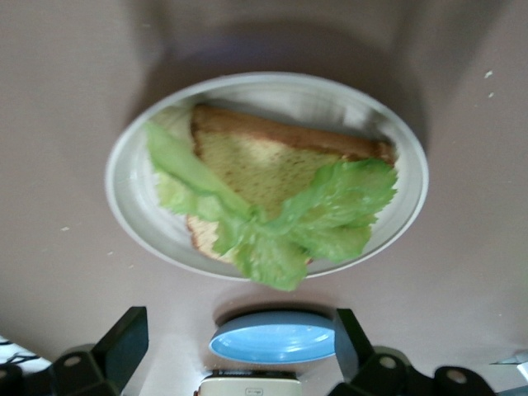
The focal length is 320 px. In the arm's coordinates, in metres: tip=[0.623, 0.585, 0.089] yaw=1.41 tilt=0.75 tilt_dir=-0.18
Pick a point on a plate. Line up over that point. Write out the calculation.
Plate: pixel (307, 101)
Going straight down, the gripper lands at: (249, 229)
Error right in the image ~ 0.031 m
Error up in the image ~ 0.073 m
Image right, in the arm's axes = (cos(yaw), sin(yaw)) = (cos(1.41), sin(1.41)) = (0.160, 0.987)
Image up, in the arm's axes = (-sin(yaw), cos(yaw)) = (-0.987, 0.160)
Move = error right * image right + error up * image up = 0.031 * (0.160, 0.987) + 0.073 * (-0.987, 0.160) = (-0.067, 0.042) m
Goal = tip + move = (0.623, 0.585) + (-0.067, 0.042) = (0.556, 0.627) m
Length of the move = sqrt((-0.067)**2 + 0.042**2) = 0.079 m
Lined up before moving (within 0.02 m)? 0.079 >= 0.02, so no
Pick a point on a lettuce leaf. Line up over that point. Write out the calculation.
Lettuce leaf: pixel (323, 223)
Going straight down, the gripper lands at: (249, 229)
Error right in the image ~ 0.047 m
Error up in the image ~ -0.002 m
Image right, in the arm's axes = (cos(yaw), sin(yaw)) = (cos(1.41), sin(1.41)) = (0.160, 0.987)
Image up, in the arm's axes = (-sin(yaw), cos(yaw)) = (-0.987, 0.160)
Move = error right * image right + error up * image up = 0.047 * (0.160, 0.987) + (-0.002) * (-0.987, 0.160) = (0.009, 0.046) m
Goal = tip + move = (0.623, 0.585) + (0.009, 0.046) = (0.632, 0.631) m
Length of the move = sqrt(0.009**2 + 0.046**2) = 0.047 m
Lined up before moving (within 0.02 m)? 0.047 >= 0.02, so no
